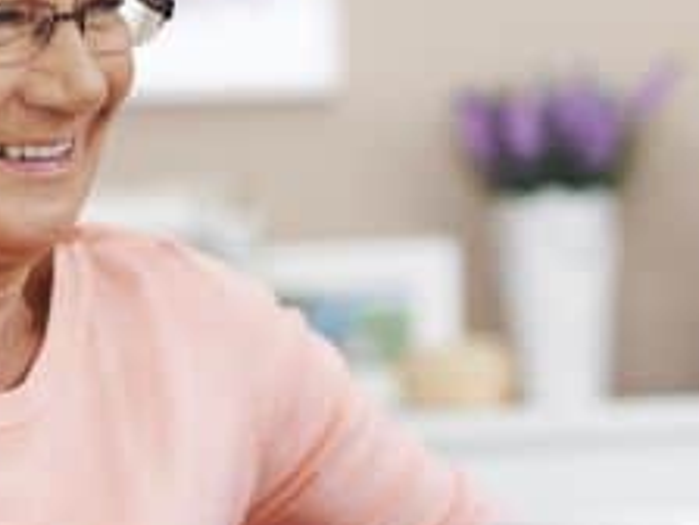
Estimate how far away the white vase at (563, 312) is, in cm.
383.0
